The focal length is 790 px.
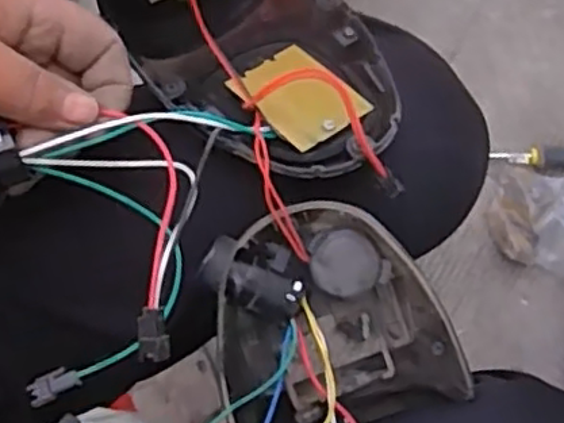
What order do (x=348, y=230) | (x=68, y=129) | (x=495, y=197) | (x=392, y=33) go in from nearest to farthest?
(x=68, y=129) → (x=348, y=230) → (x=392, y=33) → (x=495, y=197)

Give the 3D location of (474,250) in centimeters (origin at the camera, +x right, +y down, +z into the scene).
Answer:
(19.9, 4.1, 81.2)

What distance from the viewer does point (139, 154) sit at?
13.05 inches

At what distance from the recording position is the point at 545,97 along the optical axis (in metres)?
0.865

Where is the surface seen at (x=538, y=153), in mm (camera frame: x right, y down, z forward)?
(272, -62, 825)

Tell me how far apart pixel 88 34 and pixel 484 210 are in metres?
0.575

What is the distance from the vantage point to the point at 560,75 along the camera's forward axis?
866 mm

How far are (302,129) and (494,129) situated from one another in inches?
21.97

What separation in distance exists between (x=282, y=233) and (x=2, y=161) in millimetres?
116

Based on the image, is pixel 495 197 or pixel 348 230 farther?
pixel 495 197

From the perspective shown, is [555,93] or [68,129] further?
[555,93]

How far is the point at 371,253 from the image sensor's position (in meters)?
0.351

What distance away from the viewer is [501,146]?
0.860m

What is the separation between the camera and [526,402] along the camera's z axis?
38.0 centimetres

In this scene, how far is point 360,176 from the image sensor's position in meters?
0.336

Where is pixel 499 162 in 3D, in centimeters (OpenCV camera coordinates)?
(23.1, -5.2, 82.9)

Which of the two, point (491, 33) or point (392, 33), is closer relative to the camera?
point (392, 33)

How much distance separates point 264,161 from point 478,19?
610 millimetres

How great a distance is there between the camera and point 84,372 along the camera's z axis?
0.307 meters

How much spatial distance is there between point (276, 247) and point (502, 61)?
60.3cm

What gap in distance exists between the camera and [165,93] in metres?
0.350

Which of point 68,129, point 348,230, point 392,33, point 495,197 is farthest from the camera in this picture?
point 495,197

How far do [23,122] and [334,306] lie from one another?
0.515 feet
